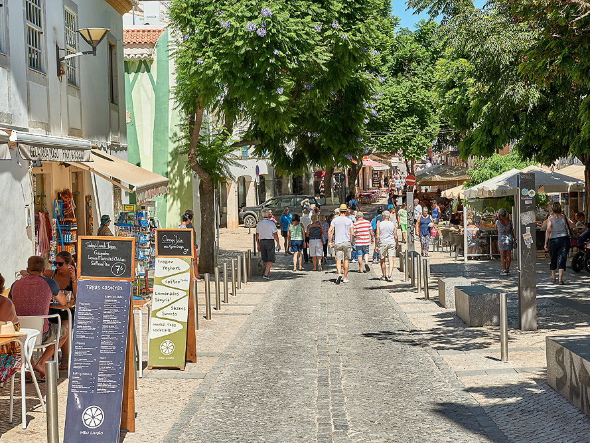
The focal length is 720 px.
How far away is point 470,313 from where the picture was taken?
11093 mm

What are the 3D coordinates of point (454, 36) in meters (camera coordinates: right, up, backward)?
(3.55, 4.11, -15.89)

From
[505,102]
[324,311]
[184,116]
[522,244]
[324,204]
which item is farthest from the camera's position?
[324,204]

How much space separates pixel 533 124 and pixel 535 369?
10750 mm

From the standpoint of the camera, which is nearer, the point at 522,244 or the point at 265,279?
the point at 522,244

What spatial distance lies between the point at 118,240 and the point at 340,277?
38.3ft

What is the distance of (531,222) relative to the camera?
34.0 ft

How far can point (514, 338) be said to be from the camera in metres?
9.86

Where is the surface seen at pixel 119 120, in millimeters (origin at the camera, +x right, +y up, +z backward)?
(-4820, 2765, -19654)

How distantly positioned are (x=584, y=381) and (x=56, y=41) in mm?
12392

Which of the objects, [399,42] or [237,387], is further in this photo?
[399,42]

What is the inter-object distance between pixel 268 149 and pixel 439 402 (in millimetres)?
14852

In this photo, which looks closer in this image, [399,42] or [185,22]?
[185,22]

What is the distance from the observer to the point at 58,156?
37.8 ft

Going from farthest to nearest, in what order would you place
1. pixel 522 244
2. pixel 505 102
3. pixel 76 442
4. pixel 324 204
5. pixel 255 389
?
pixel 324 204
pixel 505 102
pixel 522 244
pixel 255 389
pixel 76 442

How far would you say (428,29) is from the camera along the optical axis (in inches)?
1703

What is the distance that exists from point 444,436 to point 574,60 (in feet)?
21.9

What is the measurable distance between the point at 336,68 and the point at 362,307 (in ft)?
22.2

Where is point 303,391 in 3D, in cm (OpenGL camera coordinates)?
(9, -183, -770)

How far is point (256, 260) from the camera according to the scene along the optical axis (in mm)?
20007

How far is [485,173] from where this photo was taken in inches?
1131

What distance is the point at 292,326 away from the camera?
11766 mm

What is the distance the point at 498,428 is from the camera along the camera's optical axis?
6267 mm
